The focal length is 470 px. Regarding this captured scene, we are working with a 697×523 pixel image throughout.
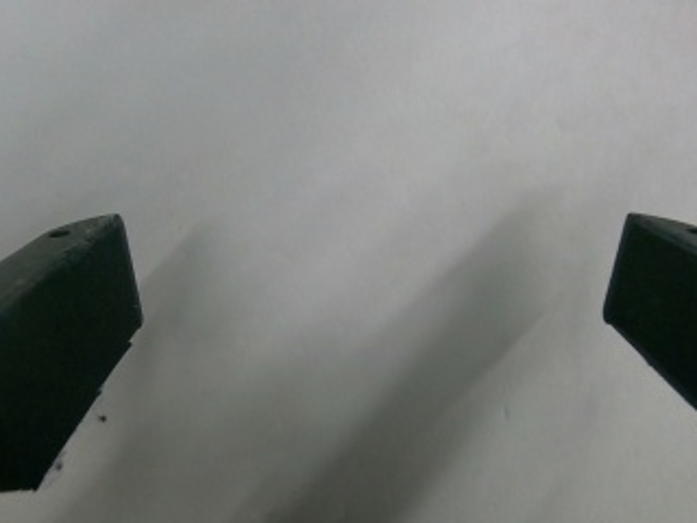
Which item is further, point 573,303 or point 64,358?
point 573,303

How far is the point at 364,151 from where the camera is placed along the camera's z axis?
0.359 feet

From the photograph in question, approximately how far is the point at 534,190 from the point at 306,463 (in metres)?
0.085

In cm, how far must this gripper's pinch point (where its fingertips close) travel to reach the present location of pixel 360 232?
0.4

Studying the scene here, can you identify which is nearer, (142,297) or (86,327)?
(86,327)

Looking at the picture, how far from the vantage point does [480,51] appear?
11.2 cm

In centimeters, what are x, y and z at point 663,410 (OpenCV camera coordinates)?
(8.0, 3.8, 12.0)

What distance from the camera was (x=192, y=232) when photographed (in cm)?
10.6

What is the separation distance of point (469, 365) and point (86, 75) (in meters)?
0.109

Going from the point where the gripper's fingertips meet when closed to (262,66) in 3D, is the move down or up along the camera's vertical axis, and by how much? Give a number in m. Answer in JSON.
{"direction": "up", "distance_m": 0.039}

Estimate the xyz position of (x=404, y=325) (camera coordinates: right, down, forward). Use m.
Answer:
(0.013, 0.015, 0.112)

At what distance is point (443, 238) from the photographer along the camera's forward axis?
0.112m

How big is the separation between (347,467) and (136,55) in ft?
0.345

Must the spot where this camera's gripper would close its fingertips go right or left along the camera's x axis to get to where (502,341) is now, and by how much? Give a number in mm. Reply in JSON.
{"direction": "right", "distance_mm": 32}

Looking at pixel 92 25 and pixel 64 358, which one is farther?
pixel 92 25

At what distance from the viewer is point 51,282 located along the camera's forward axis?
2.44 inches

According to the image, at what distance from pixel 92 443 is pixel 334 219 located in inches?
2.91

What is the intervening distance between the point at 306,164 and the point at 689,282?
0.249 feet

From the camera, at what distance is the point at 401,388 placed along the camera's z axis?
0.367 ft

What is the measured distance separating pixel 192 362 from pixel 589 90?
115 mm

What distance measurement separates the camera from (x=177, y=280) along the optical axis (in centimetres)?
10.6

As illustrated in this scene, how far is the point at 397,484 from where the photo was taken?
0.112 m

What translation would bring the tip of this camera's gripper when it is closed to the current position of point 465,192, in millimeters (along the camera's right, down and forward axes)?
(23, -12, 5)

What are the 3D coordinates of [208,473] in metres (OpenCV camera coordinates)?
(-0.032, 0.049, 0.108)

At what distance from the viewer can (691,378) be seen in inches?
2.77
